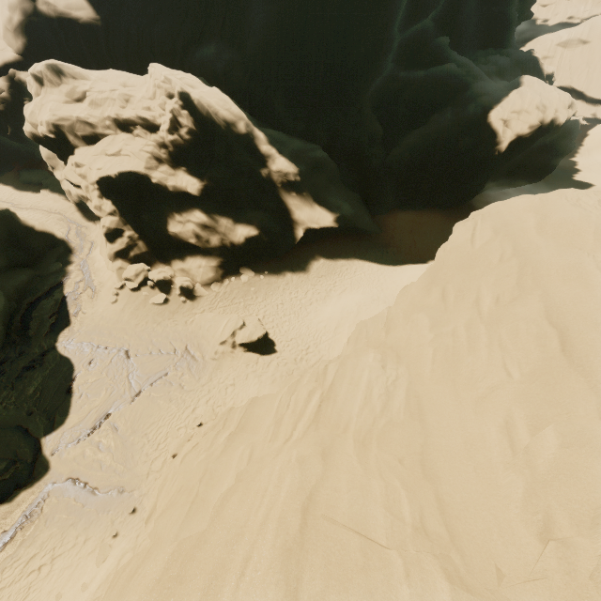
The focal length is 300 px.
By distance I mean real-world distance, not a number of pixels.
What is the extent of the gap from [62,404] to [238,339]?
9016 mm

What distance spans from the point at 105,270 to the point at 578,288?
25.1m

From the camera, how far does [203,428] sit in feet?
46.8

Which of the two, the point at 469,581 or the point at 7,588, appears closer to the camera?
the point at 469,581

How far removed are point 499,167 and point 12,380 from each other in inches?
1538

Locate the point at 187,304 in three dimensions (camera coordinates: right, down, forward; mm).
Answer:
(-7602, 284, 20188)

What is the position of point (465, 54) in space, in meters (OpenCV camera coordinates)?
(19.66, -29.29, 35.84)

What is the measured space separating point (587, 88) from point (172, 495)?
7739cm

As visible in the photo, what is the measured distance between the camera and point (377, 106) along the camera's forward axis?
32.8 meters

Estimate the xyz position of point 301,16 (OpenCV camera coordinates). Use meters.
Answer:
(0.12, -23.65, 25.02)

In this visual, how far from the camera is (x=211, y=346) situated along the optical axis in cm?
1755

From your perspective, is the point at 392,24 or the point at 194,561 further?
the point at 392,24

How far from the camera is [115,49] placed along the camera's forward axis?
25953 mm

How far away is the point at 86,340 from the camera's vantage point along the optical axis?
17594 millimetres

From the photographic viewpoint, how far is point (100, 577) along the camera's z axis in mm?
10047

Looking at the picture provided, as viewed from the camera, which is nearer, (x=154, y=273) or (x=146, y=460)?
(x=146, y=460)

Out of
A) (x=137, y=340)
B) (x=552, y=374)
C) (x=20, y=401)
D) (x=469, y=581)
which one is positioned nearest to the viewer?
(x=469, y=581)

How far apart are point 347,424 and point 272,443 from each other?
266 centimetres

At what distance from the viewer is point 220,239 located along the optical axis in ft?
72.5

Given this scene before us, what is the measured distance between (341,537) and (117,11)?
126 ft

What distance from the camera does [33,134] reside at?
20406mm

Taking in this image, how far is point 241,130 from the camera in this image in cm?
2302

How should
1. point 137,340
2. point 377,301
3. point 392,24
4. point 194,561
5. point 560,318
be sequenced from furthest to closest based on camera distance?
1. point 392,24
2. point 377,301
3. point 137,340
4. point 560,318
5. point 194,561
